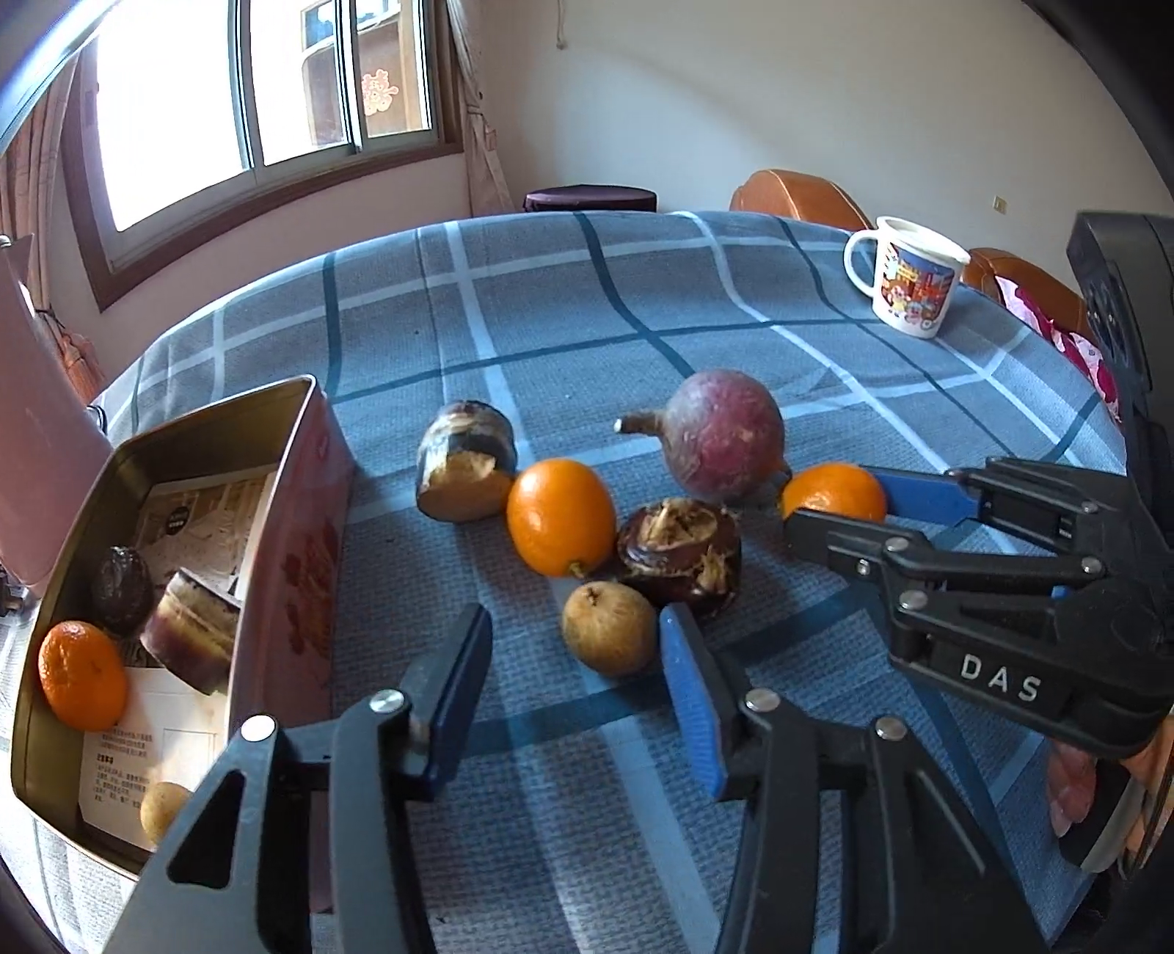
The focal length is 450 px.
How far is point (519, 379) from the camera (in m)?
0.242
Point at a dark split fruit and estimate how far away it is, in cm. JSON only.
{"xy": [679, 554], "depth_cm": 13.0}
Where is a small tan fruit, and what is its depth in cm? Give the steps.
Pixel: (607, 635)
Edge pixels: (609, 580), (609, 678)
Apparent span = 678 - 580 = 98 px
True span: about 2.8 cm
Distance from the camera = focal length * true span / apparent span = 450 * 2.8 / 98 = 12.9 cm
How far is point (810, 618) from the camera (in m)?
0.139
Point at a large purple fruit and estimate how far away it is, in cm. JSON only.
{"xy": [723, 435], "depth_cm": 14.4}
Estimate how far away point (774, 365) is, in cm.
25.2
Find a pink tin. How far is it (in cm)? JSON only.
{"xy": [309, 514], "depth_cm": 14.0}
